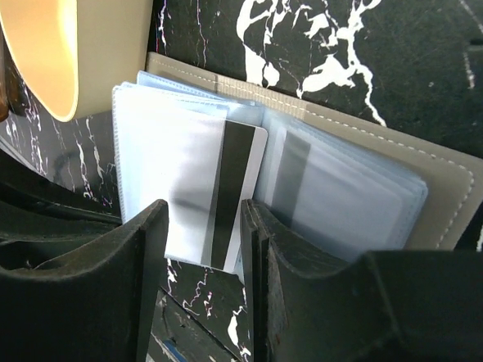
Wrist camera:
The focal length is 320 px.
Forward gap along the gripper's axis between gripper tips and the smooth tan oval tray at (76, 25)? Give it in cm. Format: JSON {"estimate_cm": 5.1}
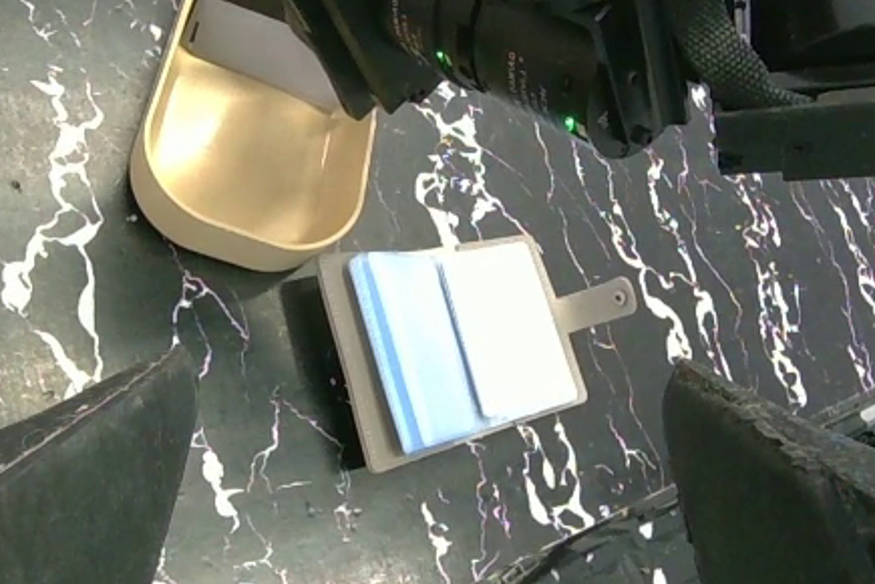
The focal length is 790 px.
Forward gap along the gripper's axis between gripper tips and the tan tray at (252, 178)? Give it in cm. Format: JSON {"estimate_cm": 20.3}
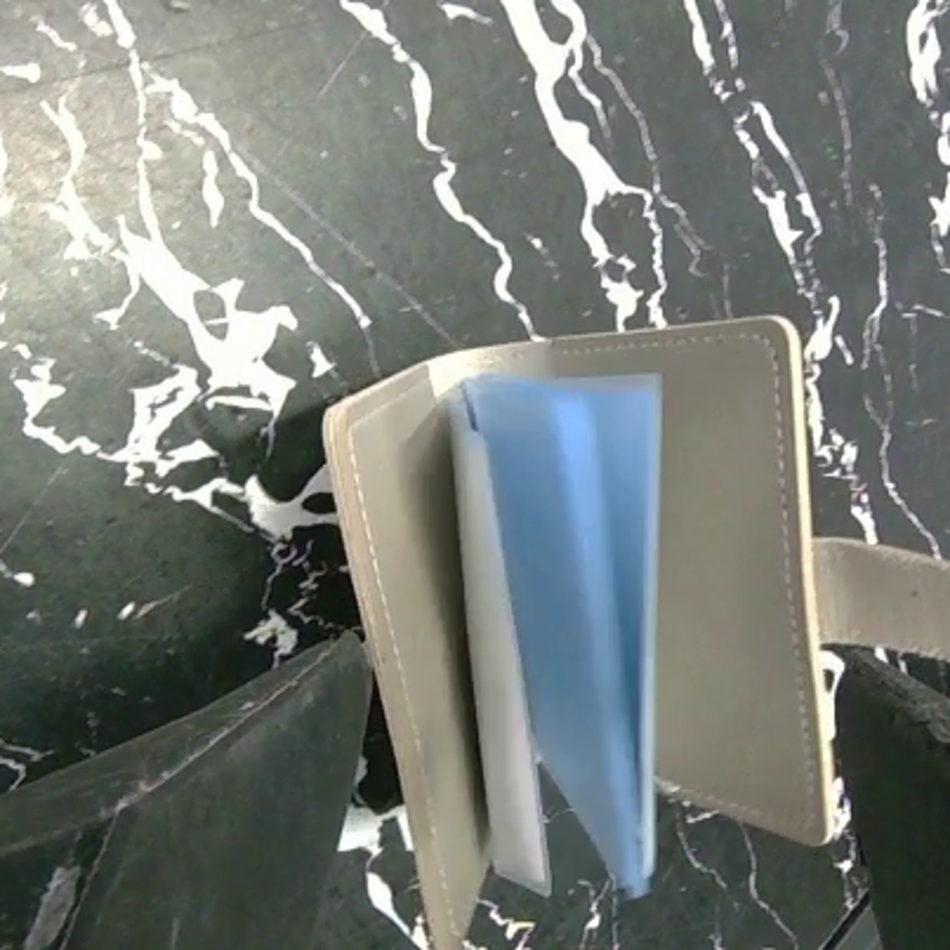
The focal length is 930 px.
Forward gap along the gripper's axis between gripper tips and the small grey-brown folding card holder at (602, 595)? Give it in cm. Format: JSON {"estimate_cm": 1.5}
